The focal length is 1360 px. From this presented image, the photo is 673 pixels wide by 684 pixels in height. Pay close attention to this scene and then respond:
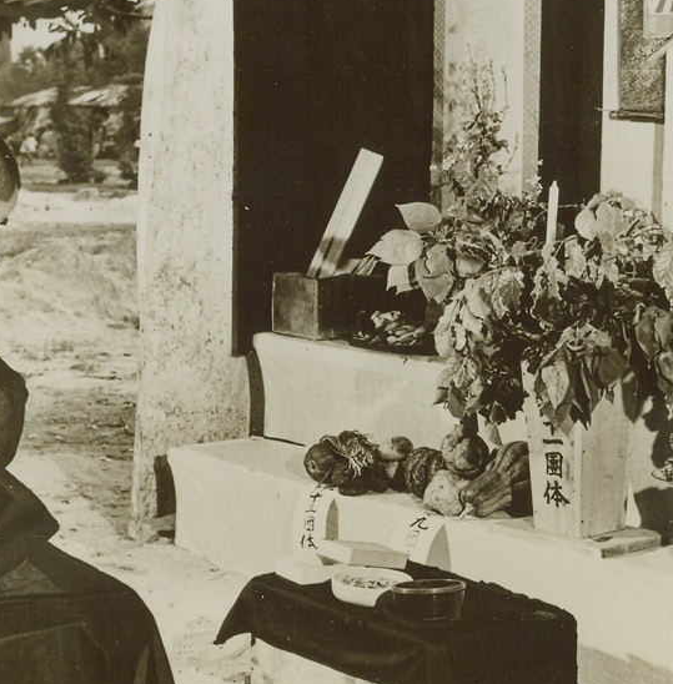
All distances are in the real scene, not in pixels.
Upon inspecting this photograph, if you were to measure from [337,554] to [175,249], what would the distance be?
158 centimetres

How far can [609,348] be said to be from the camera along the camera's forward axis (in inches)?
145

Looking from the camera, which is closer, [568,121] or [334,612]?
[334,612]

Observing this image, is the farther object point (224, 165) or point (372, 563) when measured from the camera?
point (224, 165)

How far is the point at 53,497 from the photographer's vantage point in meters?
4.30

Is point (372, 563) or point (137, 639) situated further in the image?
point (372, 563)

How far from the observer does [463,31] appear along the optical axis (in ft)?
16.6

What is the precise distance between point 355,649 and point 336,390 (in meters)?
1.75

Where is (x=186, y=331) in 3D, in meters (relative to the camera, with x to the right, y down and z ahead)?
(-0.55, -0.04, 4.97)

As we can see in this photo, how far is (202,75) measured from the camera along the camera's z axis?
4.84 meters

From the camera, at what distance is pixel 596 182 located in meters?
4.75

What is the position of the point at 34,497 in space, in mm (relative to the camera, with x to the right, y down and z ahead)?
(-656, 338, 2966)

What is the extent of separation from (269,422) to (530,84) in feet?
5.27

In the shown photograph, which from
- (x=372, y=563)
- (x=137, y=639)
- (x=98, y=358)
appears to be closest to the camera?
(x=137, y=639)

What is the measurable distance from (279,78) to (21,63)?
5.86 ft

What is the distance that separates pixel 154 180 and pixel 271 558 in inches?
54.1

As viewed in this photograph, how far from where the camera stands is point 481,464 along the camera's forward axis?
4.13m

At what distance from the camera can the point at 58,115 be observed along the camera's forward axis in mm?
3669

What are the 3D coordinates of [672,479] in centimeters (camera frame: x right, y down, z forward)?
(89, 36, 357)

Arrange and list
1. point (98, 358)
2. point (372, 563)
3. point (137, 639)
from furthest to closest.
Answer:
point (98, 358), point (372, 563), point (137, 639)

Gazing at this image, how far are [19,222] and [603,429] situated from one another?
168 cm

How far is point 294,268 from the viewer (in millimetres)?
5376

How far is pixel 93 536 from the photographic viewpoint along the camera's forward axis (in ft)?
15.0
